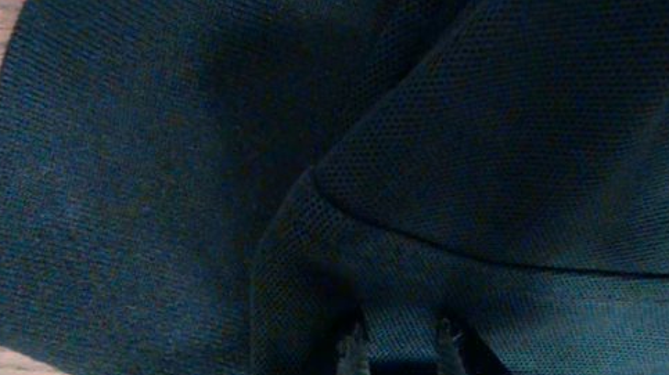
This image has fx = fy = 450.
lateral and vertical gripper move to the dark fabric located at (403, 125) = right 0.1 centimeters / up 4.4 centimeters
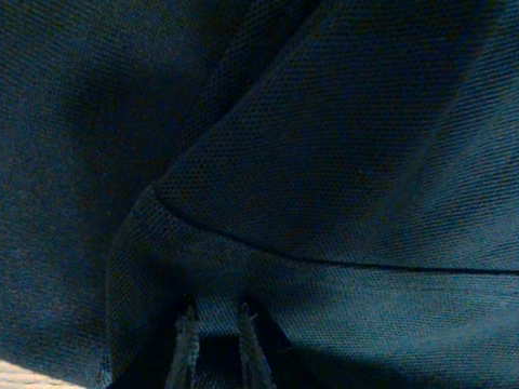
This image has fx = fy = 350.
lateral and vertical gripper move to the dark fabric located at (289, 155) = right 1.9 centimeters / up 4.2 centimeters
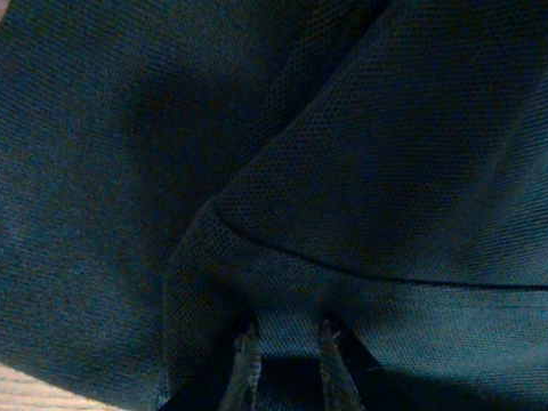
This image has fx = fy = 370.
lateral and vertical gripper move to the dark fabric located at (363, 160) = right 1.8 centimeters / up 4.4 centimeters
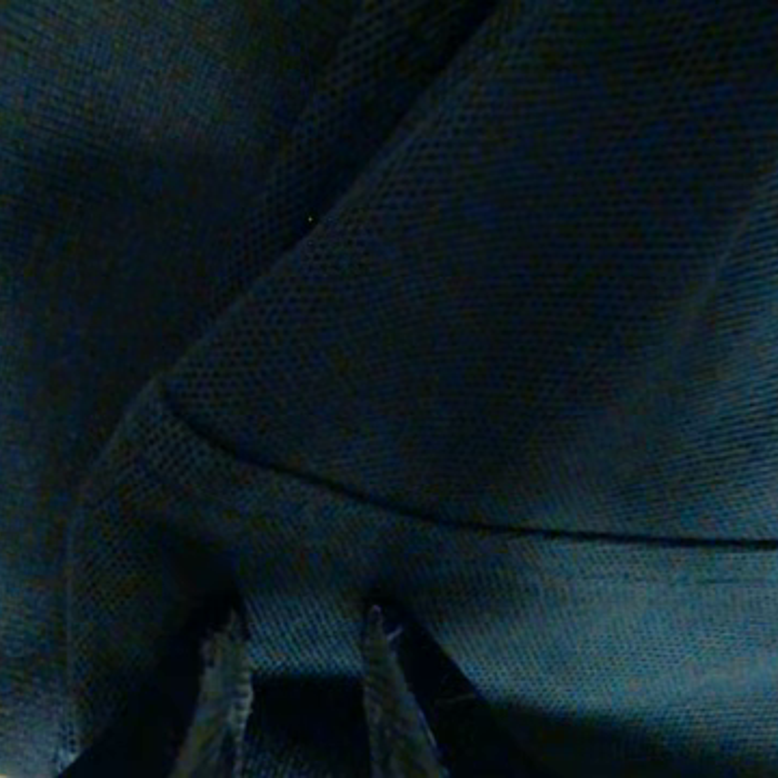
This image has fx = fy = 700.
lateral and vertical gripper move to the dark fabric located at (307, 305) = right 0.1 centimeters / up 4.3 centimeters
